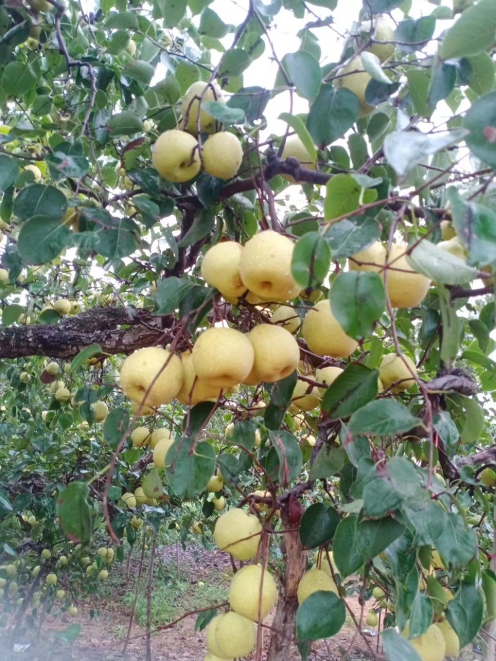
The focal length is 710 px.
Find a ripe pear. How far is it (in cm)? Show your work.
Pixel: (268, 266)
Opposite edges: (260, 232), (278, 301)
Size in the image = √((278 − 260)² + (301 − 232)²) = 71 px
Physical size ≈ 8.3 cm
Depth = focal length × physical size / size in the image = 710 × 8.3 / 71 = 83.0 cm
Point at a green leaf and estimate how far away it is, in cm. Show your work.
Pixel: (416, 147)
Opposite edges: (385, 155), (465, 133)
Size in the image = √((465 − 385)² + (155 − 133)²) = 83 px
Physical size ≈ 7.9 cm
Depth = focal length × physical size / size in the image = 710 × 7.9 / 83 = 67.6 cm
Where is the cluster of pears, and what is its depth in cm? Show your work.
Pixel: (187, 145)
Opposite edges: (187, 179), (211, 83)
Size in the image = √((211 − 187)² + (179 − 83)²) = 99 px
Physical size ≈ 13.5 cm
Depth = focal length × physical size / size in the image = 710 × 13.5 / 99 = 96.8 cm
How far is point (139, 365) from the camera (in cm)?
88.9
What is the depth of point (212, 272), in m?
0.88
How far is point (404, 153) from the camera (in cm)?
66.8
